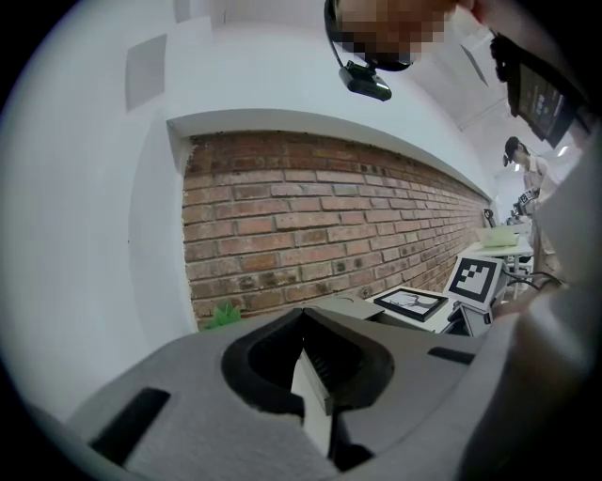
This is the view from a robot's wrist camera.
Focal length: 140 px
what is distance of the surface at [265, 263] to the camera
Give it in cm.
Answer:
42.8cm.
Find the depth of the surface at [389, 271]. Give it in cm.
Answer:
55.6cm.
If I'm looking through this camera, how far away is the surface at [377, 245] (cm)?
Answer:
The surface at [377, 245] sits about 55.3cm away.
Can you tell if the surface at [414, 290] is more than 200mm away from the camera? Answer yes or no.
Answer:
yes
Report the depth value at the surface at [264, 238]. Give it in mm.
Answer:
It's about 437mm away.
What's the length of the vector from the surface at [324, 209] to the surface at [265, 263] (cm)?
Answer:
Roughly 28.1cm.
